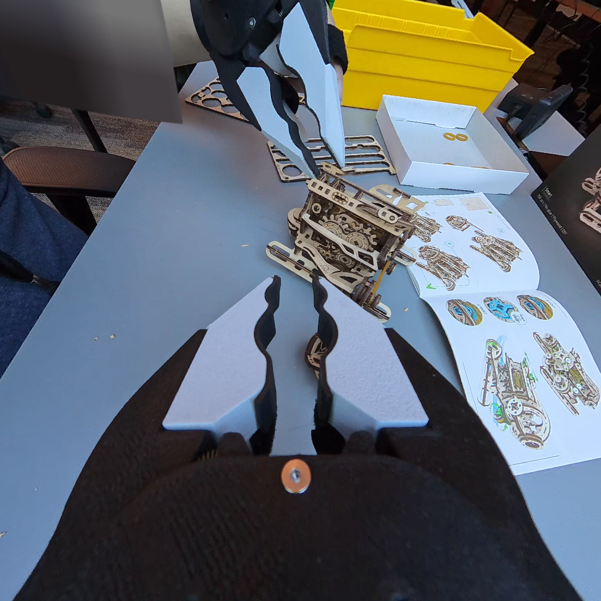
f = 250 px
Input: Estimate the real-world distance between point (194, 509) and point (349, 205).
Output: Approximately 7.6 in
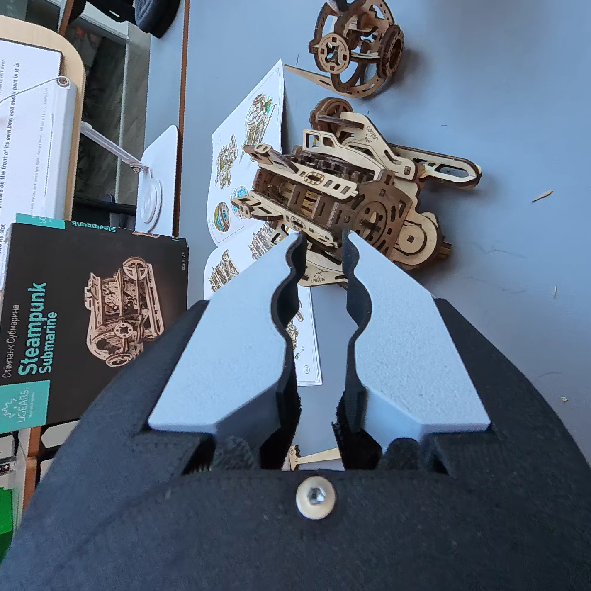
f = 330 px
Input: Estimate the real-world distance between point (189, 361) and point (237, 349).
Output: Approximately 0.4 in
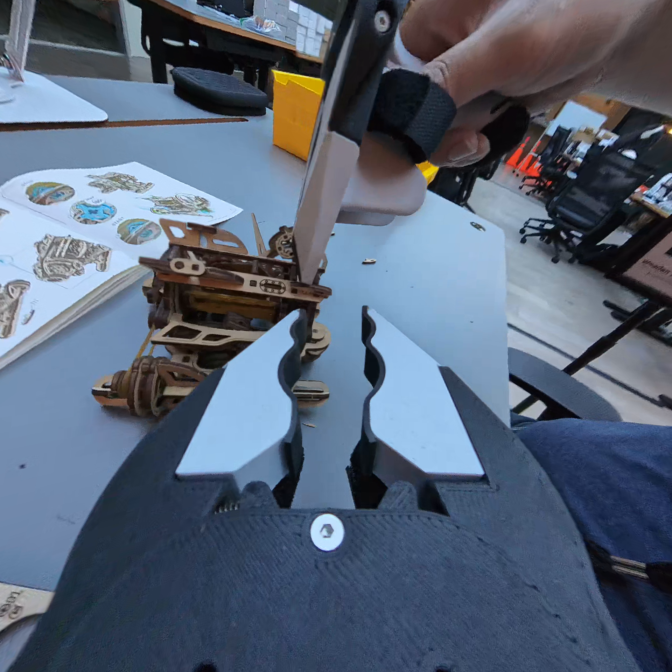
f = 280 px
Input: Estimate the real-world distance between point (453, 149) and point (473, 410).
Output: Approximately 5.7 in
